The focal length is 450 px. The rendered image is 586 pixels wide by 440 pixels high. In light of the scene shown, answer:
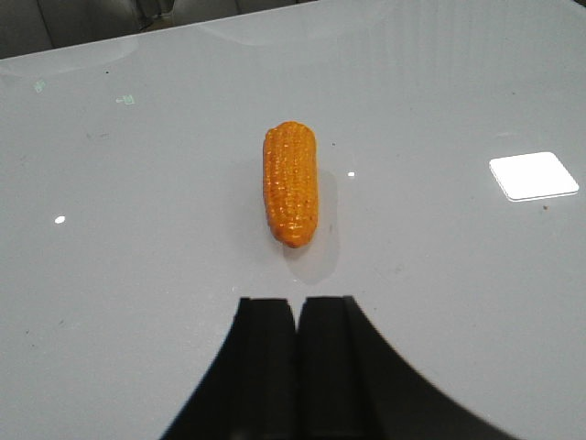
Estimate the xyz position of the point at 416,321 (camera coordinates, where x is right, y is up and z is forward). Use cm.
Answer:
(7.4, -6.5, 26.5)

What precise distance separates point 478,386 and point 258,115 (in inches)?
14.14

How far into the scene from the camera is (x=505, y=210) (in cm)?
32.4

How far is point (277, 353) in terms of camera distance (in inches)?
3.46

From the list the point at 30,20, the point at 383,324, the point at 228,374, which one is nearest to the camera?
the point at 228,374

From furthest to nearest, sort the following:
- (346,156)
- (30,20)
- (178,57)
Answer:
(30,20) → (178,57) → (346,156)

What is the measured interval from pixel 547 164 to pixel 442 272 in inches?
5.62

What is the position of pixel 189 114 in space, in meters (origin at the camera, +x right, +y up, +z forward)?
(-0.118, 0.113, 0.535)

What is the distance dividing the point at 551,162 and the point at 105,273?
354 millimetres

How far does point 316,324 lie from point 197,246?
26.3 centimetres

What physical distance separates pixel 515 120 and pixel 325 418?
0.405 metres

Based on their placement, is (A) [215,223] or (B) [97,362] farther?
(A) [215,223]

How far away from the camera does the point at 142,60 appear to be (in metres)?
0.714

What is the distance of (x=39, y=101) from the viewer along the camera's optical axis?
2.137ft

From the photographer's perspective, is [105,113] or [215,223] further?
[105,113]

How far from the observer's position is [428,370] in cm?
24.1

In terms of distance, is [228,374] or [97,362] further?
[97,362]

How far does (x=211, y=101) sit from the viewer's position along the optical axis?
1.821 ft

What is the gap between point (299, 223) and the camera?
30.7 cm

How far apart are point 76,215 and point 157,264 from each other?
0.390ft

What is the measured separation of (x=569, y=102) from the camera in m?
0.417

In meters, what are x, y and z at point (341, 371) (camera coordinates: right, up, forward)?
(0.009, -0.030, 0.084)

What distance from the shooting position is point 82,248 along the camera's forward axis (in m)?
0.370
